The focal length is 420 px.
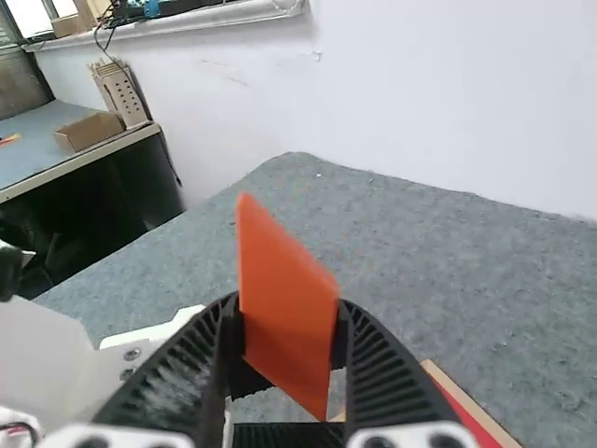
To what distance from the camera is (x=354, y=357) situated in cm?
10.1

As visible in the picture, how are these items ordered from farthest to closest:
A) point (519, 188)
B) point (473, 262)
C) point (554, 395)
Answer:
point (519, 188)
point (473, 262)
point (554, 395)

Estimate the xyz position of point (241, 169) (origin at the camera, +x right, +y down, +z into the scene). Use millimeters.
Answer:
(-148, -122, 923)

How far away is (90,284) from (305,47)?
43.8 centimetres

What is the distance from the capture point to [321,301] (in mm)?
116

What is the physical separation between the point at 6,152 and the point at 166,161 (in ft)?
1.33

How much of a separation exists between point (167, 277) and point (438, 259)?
32.4cm

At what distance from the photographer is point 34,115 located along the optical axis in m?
1.39

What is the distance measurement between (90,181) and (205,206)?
79.2 cm

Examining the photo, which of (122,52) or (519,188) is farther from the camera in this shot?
(122,52)

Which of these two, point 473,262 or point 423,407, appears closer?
point 423,407

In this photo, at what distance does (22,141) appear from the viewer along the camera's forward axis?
3.840 ft

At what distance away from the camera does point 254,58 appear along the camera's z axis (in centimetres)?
69.8

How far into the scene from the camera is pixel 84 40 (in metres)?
1.06

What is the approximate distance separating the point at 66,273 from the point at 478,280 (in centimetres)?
137.2

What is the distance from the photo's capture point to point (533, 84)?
425 millimetres

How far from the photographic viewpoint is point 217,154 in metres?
0.96

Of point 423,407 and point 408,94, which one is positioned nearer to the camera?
point 423,407

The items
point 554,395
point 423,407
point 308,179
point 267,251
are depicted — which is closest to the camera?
point 423,407

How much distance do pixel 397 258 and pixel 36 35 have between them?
141.6cm

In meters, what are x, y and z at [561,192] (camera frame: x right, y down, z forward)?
(0.277, -0.035, 0.462)

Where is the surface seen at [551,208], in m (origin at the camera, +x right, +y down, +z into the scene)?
(0.276, -0.018, 0.478)

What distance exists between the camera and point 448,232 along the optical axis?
481 millimetres
